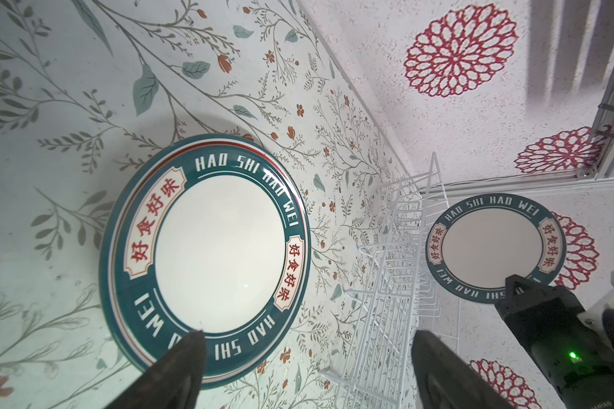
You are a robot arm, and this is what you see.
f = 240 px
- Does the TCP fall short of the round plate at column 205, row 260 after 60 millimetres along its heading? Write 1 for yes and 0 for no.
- 1
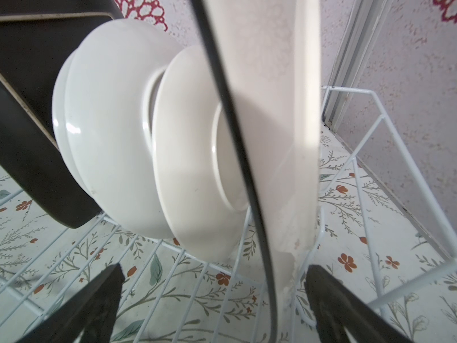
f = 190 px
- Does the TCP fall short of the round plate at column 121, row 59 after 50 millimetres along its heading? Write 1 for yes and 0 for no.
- 1
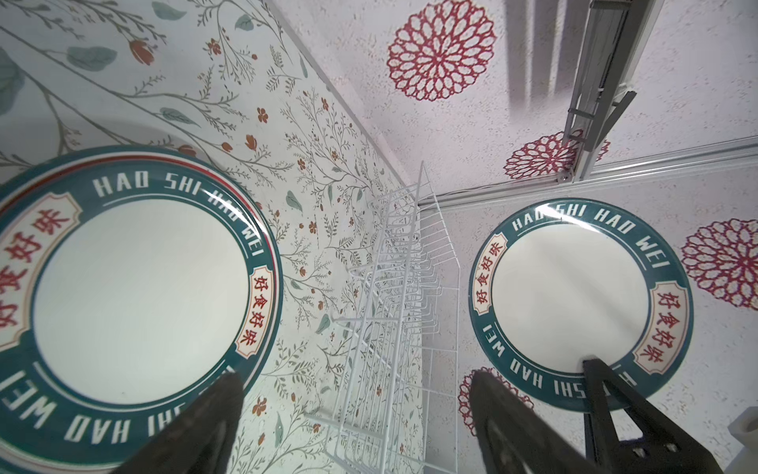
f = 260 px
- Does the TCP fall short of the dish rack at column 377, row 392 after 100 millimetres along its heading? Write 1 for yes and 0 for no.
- 1
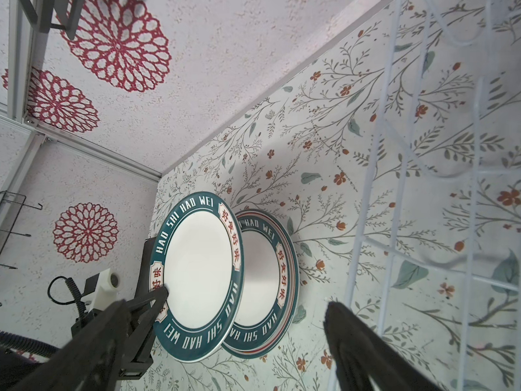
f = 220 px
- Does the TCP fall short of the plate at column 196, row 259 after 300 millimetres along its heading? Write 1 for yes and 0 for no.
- 0
